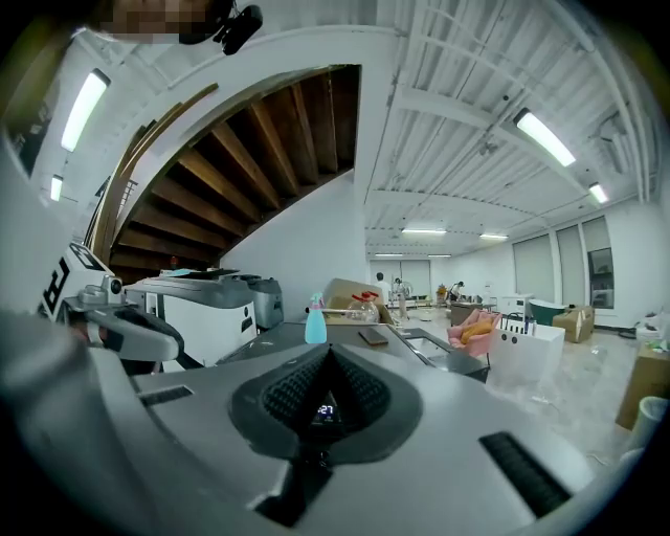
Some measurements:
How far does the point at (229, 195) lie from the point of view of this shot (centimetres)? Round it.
120
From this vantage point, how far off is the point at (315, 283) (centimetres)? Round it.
185
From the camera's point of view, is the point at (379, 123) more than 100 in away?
No.
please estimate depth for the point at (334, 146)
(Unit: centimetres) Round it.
138
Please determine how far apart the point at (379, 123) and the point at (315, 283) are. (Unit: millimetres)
1763
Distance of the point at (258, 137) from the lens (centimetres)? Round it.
93
